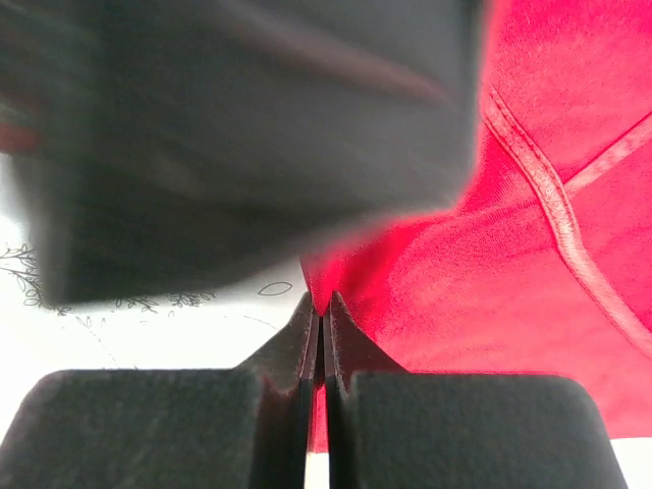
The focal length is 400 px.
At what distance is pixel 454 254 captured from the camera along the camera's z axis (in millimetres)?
153

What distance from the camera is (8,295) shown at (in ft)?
0.458

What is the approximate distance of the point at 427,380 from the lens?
0.033 metres

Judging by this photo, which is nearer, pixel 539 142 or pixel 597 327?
pixel 539 142

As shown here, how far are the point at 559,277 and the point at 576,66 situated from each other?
80 millimetres

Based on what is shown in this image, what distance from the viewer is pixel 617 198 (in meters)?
0.151

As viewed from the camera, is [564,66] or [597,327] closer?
[564,66]

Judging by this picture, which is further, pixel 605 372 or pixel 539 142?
pixel 605 372

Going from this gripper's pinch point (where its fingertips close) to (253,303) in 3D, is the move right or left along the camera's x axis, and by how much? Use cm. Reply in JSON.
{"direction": "left", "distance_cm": 2.6}

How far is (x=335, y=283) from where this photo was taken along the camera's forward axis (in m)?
0.148

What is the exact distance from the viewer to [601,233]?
157 mm

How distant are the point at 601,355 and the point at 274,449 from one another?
191 mm

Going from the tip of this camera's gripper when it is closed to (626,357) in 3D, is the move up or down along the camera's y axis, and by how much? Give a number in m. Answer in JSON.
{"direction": "down", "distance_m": 0.031}

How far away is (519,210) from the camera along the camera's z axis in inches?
5.84

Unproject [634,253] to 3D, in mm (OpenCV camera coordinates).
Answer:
(126, 2, 163)

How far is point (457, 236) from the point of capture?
0.150 metres

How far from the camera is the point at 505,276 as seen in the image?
0.160 m

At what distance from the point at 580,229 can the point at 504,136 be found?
0.173ft

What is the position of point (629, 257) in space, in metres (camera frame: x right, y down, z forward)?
(0.125, 0.003, 0.163)

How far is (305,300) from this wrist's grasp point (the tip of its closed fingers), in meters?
0.017

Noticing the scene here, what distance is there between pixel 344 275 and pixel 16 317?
0.394 feet

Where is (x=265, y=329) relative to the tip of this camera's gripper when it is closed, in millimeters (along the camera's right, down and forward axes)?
(-23, 12, 8)

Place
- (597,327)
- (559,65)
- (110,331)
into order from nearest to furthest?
(559,65)
(110,331)
(597,327)

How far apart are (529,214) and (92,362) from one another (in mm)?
177

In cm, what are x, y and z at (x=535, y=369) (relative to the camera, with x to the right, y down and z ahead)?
(9.5, 5.5, 18.0)

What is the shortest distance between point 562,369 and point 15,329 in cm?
22.7

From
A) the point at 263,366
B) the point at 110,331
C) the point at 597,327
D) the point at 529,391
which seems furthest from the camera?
the point at 597,327
